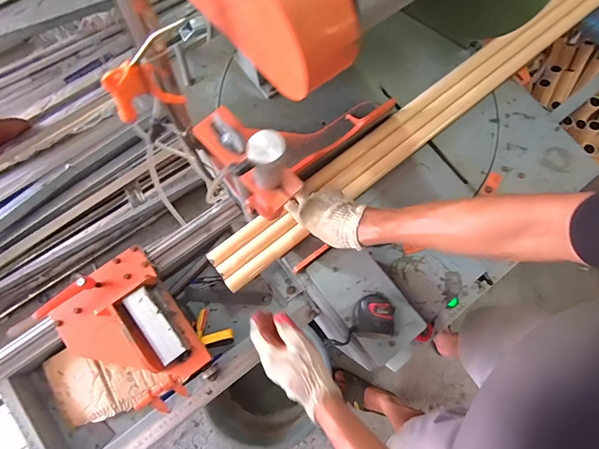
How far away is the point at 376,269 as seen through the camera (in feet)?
2.05

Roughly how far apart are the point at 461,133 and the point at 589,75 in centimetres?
54.3

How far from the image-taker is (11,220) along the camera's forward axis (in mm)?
1214

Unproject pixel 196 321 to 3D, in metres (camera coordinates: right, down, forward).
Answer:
(-0.201, 0.189, 0.713)

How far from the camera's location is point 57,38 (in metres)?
1.32

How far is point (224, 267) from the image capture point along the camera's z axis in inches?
25.00

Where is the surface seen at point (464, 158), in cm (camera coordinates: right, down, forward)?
(32.8, -13.0, 71.1)

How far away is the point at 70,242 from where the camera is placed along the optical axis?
1274mm

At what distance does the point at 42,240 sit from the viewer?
4.124 ft

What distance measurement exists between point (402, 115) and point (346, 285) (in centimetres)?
34.8

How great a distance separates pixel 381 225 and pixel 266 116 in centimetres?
37.5

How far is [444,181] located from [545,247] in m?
0.33

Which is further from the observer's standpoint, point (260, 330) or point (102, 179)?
point (102, 179)

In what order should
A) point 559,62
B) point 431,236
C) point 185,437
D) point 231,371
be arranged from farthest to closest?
point 185,437, point 559,62, point 231,371, point 431,236

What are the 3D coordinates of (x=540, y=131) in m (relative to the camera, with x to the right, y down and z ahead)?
(0.490, -0.189, 0.726)

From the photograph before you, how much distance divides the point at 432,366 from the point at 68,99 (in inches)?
61.61

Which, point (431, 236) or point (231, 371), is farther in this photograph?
point (231, 371)

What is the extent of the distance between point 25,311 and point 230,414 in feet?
2.65

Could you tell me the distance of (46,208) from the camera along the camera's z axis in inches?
48.69

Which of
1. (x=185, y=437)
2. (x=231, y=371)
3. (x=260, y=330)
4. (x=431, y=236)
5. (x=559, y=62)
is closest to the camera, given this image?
(x=431, y=236)

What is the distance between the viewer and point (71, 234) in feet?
4.18

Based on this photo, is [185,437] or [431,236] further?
[185,437]

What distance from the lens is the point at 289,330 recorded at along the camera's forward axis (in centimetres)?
52.2
